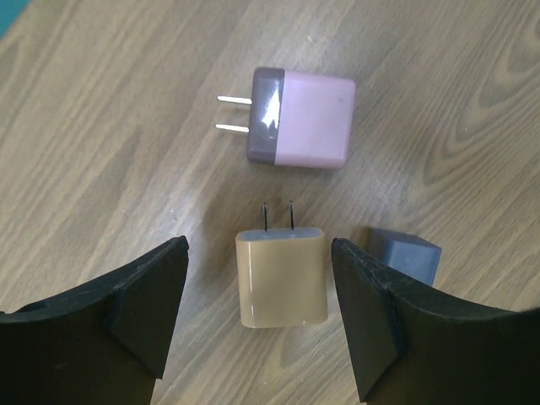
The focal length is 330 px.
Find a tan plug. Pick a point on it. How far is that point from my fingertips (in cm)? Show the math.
Where the fingertips would meet: at (259, 243), depth ≈ 14.9 cm
Tan plug: at (281, 277), depth ≈ 15.0 cm
Forward = object depth − fingertip depth = 15.0 − 14.9 = 0.1 cm
Right of the fingertips ≈ 1.0 cm
Down from the fingertips ≈ 1.6 cm
Total distance = √(forward² + right² + down²) = √(0.1² + 1.0² + 1.6²) = 1.9 cm
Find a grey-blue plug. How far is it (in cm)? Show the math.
Pixel: (405, 252)
Opposite edges: (363, 232), (437, 267)
Apparent size = √((437 − 363)² + (267 − 232)²) = 82 px
Real size ≈ 4.0 cm
Depth = focal length × real size ÷ apparent size = 330 × 4.0 ÷ 82 = 16.1 cm
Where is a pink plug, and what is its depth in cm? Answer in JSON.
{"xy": [304, 118], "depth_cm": 14.1}
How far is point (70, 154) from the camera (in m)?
0.170
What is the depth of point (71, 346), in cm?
6.5
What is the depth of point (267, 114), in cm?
14.0
